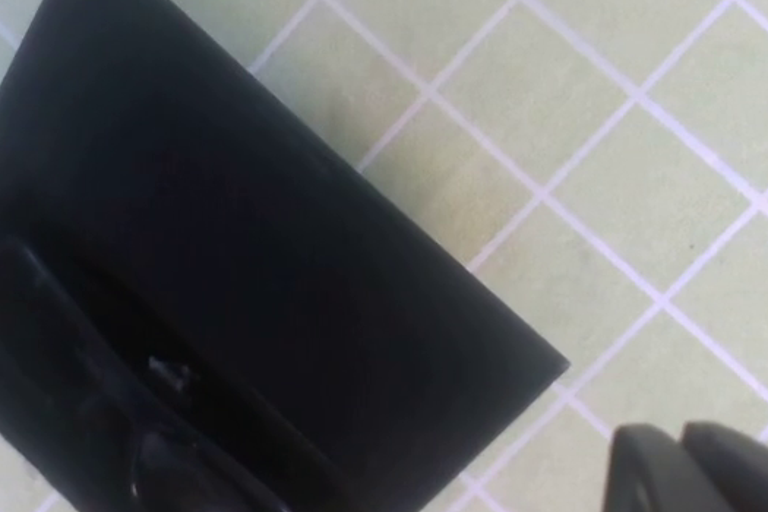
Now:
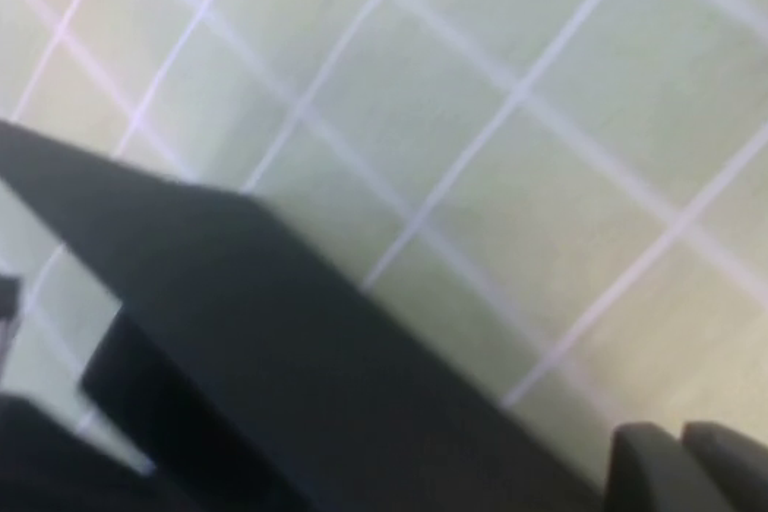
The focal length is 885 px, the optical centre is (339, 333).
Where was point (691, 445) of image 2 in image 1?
on the gripper
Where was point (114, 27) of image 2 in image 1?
out of view
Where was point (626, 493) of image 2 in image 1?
on the gripper
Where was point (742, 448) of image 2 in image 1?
on the gripper
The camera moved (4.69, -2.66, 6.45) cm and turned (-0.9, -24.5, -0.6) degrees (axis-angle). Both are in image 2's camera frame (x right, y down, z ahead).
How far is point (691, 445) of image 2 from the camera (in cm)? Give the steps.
In image 1: it moves with the camera, so can't triangulate
Depth ≈ 10.7 cm
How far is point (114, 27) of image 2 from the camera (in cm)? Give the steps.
In image 1: out of view, so can't triangulate
Depth ≈ 32.5 cm
